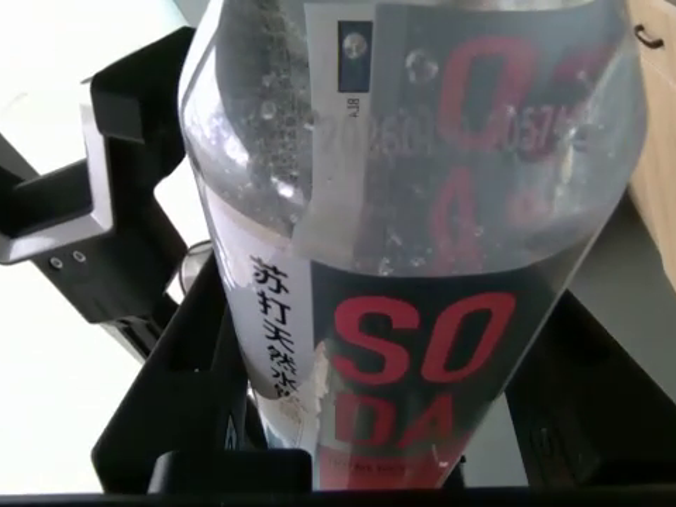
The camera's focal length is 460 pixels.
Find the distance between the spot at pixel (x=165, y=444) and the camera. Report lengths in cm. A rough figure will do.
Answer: ~7 centimeters
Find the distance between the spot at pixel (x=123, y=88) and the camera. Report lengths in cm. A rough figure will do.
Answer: ~19 centimeters
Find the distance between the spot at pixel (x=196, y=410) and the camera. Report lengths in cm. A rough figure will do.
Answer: ~7 centimeters
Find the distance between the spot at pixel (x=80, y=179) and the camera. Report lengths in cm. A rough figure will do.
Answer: ~26 centimeters
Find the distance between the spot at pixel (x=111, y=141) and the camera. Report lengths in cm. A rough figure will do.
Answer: ~22 centimeters
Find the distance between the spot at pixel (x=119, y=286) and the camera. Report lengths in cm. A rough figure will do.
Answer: ~28 centimeters
